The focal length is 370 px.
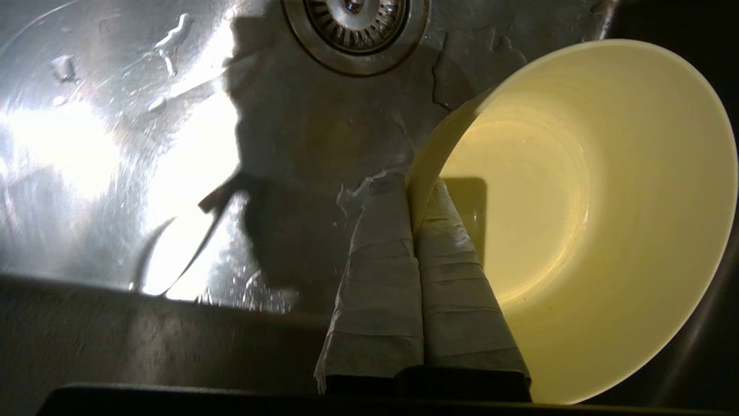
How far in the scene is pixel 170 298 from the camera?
26.9 cm

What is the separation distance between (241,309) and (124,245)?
0.09 m

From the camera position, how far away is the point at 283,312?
29.9 cm

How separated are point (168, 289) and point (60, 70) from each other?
0.526 feet

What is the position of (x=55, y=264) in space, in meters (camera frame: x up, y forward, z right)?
(-0.038, 0.248, -0.215)

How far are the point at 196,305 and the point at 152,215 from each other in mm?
73

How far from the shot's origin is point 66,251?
0.25 metres

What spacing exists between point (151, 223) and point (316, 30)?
188mm

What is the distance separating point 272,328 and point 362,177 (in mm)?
141

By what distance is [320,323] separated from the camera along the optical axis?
0.31 m

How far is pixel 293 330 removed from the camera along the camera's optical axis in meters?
0.30

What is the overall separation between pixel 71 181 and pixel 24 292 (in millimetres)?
81

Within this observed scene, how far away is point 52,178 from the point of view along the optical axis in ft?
0.81

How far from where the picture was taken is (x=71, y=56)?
0.779ft

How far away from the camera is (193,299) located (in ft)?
0.90

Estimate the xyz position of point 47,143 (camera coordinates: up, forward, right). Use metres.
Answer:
(0.044, 0.243, -0.216)

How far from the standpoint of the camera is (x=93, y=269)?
25.4cm

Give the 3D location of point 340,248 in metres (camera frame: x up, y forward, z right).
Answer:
(-0.032, 0.309, -0.027)
